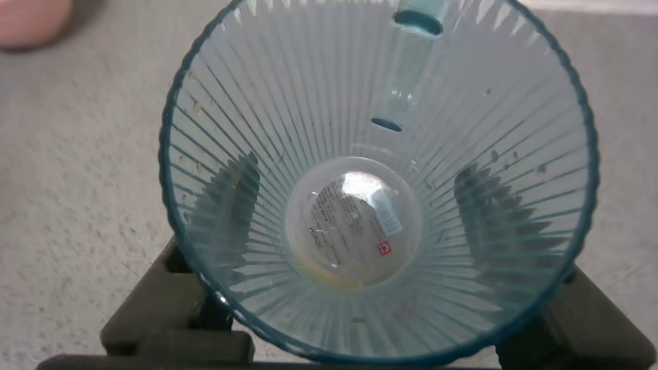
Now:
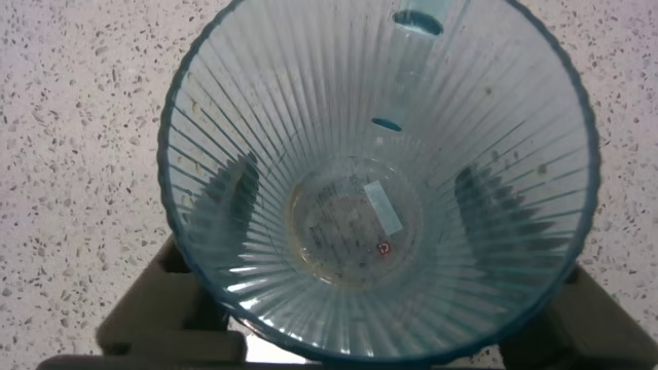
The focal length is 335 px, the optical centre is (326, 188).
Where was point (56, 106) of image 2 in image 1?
[134, 226]
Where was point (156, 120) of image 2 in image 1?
hidden
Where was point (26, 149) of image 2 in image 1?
[111, 254]
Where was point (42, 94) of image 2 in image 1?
[126, 218]
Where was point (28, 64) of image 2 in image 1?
[119, 200]
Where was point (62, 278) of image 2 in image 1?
hidden
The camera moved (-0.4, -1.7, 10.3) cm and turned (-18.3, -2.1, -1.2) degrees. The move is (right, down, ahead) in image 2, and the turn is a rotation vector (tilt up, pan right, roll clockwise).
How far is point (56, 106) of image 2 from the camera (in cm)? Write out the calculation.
Match in image 1: (134, 226)
Lens distortion: small
Corrected for the turn = (134, 226) rotated by (18.3, 2.1, 1.2) degrees = (147, 114)
Disparity in x = 147 - 56 = 91 px
Pixels from centre = 147 - 326 = -179 px
Depth = (focal length * move right - pixels from centre * move ahead) / disparity = (335 * (-0.4) - (-179) * 10.3) / 91 = (-134 - (-1843.7)) / 91 = 1709.7 / 91 = 18.8 cm
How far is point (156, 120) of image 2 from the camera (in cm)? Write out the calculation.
Match in image 1: hidden, so can't triangulate
Depth by eye ~ 18.2 cm
